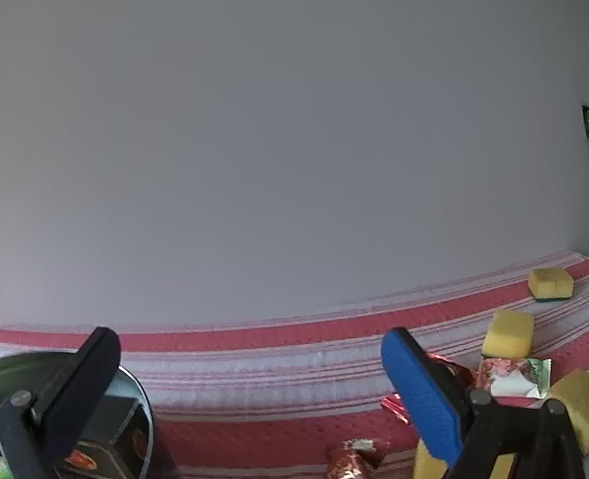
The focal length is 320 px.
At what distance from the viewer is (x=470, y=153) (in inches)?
16.29

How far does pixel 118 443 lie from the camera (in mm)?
144

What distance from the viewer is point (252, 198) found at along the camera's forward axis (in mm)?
396

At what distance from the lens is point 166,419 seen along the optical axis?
23.9cm

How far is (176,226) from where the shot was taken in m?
0.394

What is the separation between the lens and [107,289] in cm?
40.4

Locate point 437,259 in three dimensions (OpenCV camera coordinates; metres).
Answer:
(0.217, 0.029, 0.446)

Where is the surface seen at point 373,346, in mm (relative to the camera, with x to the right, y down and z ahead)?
(91, 119, 336)

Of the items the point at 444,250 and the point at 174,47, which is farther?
the point at 444,250

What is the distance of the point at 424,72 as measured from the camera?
378 millimetres

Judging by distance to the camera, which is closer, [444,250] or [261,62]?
[261,62]

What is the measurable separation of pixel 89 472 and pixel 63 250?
0.347 m

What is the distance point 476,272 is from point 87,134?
623 mm

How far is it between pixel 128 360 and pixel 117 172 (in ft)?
0.811

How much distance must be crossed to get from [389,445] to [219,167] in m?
0.350

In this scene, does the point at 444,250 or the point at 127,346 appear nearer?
the point at 127,346

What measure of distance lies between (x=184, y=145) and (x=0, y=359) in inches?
13.01

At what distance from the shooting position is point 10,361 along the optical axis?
7.67 inches

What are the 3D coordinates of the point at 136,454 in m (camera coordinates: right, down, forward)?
(-0.098, 0.144, 0.155)

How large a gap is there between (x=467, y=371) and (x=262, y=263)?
283mm

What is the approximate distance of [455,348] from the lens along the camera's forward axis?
0.988ft
